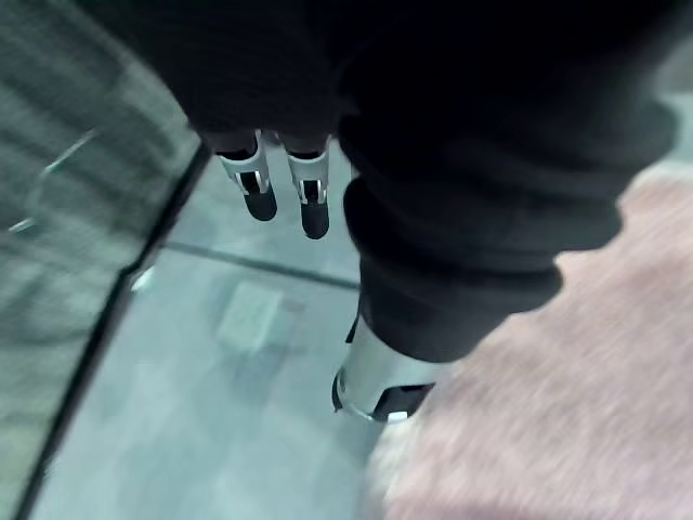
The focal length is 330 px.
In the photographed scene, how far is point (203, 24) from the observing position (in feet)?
0.196

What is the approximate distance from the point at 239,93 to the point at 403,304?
0.209 feet

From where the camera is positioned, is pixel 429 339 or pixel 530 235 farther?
pixel 429 339

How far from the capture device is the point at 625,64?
0.044 meters

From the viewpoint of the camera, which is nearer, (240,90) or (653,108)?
(653,108)

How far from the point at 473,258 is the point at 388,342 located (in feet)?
0.120

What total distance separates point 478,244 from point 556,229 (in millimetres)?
15

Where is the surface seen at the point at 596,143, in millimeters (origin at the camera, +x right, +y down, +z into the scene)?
(35, -19, 48)

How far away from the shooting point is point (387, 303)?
0.079 metres

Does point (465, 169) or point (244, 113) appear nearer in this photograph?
point (465, 169)

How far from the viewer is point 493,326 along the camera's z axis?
7.8 centimetres

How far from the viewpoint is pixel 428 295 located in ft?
0.226

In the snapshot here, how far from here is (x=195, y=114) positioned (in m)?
0.090

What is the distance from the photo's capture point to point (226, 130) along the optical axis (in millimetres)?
96

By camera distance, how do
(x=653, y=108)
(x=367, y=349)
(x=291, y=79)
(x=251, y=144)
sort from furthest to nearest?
(x=251, y=144) → (x=367, y=349) → (x=291, y=79) → (x=653, y=108)

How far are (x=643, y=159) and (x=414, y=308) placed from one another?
4.9 cm

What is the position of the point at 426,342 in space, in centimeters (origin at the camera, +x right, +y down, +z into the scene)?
(1.8, 1.8, 8.4)

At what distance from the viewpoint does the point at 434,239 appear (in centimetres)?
6.2

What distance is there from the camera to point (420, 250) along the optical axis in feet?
0.213

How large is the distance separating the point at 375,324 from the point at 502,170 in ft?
0.164

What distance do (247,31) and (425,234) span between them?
5.0cm

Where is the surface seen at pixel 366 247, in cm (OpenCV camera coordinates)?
(0.2, -0.5, 7.1)

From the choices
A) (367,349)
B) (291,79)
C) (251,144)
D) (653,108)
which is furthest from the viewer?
(251,144)
